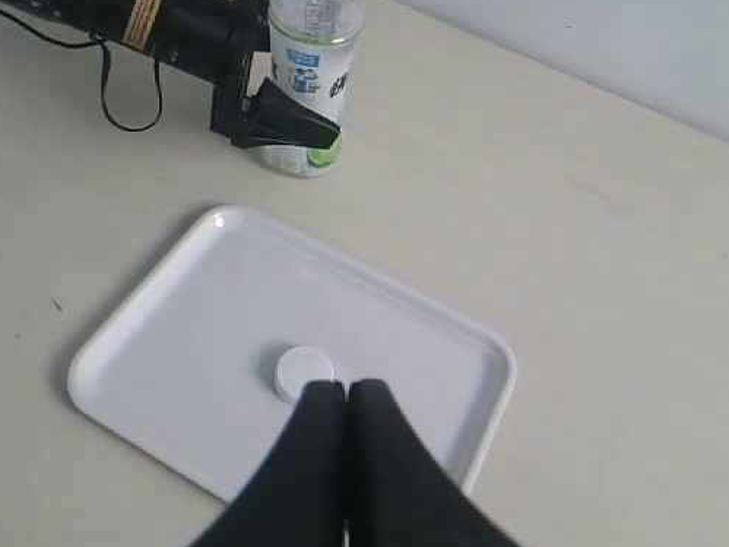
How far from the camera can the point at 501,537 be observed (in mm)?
76

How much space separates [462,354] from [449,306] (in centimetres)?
3.9

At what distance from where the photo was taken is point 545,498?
45.9cm

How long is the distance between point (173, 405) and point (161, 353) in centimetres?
3.8

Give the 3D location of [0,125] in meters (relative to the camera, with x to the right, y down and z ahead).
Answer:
(-0.292, -0.119, 0.566)

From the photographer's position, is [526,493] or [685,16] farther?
[685,16]

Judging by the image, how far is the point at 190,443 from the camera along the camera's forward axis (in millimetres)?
448

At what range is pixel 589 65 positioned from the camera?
68.1 cm

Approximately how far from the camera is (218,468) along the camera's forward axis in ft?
1.45

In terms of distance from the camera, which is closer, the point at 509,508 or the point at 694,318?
the point at 509,508

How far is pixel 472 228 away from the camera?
56.8 cm

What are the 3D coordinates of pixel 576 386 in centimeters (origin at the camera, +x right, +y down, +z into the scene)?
(14.4, 7.7, 50.4)

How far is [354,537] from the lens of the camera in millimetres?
103

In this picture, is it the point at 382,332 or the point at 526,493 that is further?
the point at 382,332

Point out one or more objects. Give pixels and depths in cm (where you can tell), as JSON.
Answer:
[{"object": "tray", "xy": [197, 337], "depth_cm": 48.8}, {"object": "cap", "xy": [306, 373]}]

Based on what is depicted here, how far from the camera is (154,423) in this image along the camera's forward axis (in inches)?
17.80

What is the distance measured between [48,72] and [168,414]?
33.3 centimetres

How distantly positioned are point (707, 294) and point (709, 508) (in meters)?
0.17
